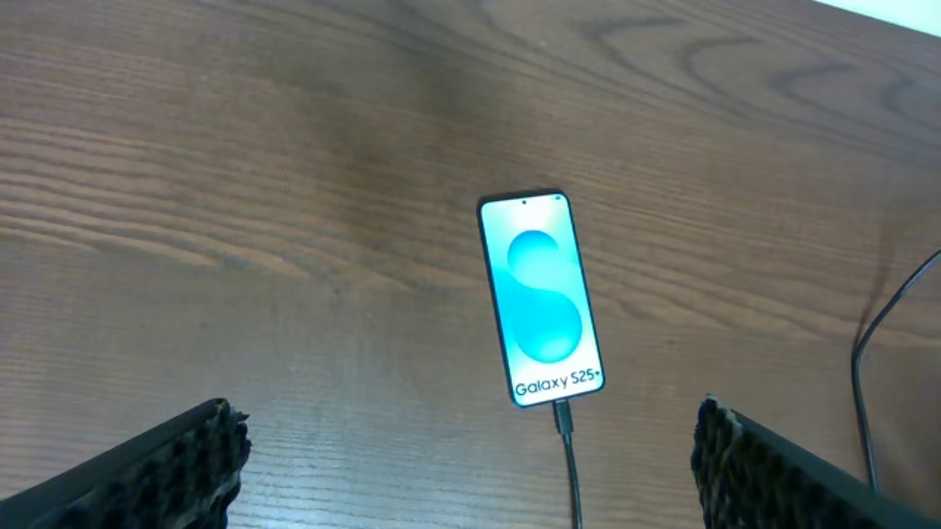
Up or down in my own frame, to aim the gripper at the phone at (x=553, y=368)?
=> To aim directly at the phone at (x=553, y=368), the end effector must shift, in its own frame, down.
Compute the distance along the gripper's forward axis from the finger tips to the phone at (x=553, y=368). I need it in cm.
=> About 21.6 cm along the axis.
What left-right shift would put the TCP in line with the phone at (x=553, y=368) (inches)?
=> For the phone at (x=553, y=368): 2.3 in to the right.
